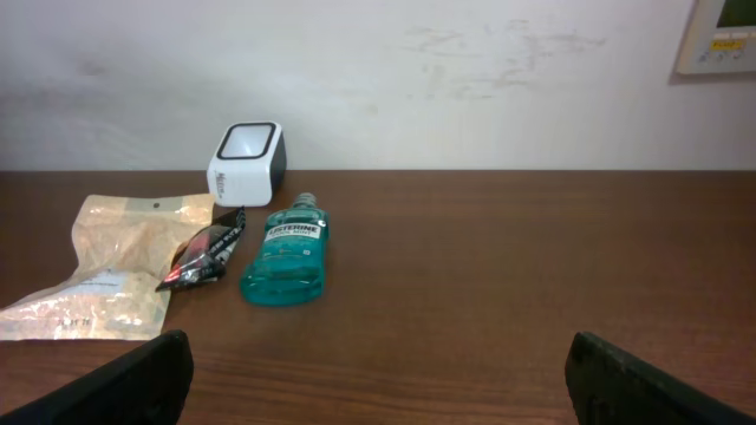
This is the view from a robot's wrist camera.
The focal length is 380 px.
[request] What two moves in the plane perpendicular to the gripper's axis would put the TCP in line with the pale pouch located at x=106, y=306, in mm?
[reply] 211 millimeters left, 121 millimeters down
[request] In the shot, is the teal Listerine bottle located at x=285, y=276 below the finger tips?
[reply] no
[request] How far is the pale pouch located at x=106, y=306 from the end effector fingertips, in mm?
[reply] around 295 millimeters
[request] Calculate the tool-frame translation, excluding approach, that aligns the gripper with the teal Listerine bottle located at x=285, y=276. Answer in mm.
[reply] 84 millimeters left, 130 millimeters down
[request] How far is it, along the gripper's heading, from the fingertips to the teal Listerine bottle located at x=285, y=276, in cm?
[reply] around 22.4 centimeters
